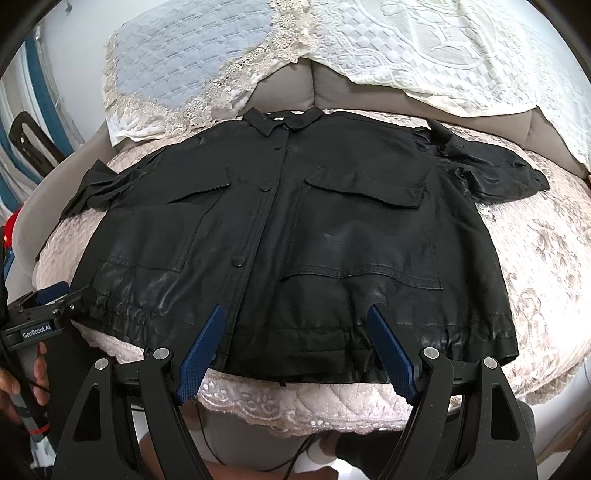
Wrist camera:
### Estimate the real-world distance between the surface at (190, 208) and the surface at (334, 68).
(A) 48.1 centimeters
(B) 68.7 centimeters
A

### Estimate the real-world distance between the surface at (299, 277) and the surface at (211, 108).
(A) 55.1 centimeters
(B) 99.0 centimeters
A

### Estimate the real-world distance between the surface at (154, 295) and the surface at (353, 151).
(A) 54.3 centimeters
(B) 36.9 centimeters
B

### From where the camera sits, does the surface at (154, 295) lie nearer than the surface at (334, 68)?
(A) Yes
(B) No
A

